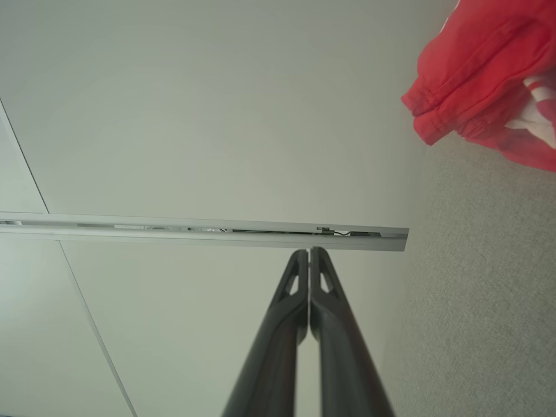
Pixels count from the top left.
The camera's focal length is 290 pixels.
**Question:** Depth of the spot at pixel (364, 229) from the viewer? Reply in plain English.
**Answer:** In this image, the depth of the spot at pixel (364, 229) is roughly 72 centimeters.

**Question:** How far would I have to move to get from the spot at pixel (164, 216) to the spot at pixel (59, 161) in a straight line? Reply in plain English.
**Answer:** Between the spot at pixel (164, 216) and the spot at pixel (59, 161), the distance is 29 centimeters.

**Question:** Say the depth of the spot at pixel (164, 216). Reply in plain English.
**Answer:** From the viewpoint of this photo, the spot at pixel (164, 216) is 79 centimeters away.

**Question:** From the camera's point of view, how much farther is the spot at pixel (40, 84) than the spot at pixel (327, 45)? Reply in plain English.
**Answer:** The spot at pixel (40, 84) is farther from the camera than the spot at pixel (327, 45) by 12 centimeters.

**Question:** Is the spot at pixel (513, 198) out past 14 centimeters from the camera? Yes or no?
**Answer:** yes

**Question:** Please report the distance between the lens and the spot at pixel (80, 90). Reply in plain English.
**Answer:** The distance between the lens and the spot at pixel (80, 90) is 71 centimeters.

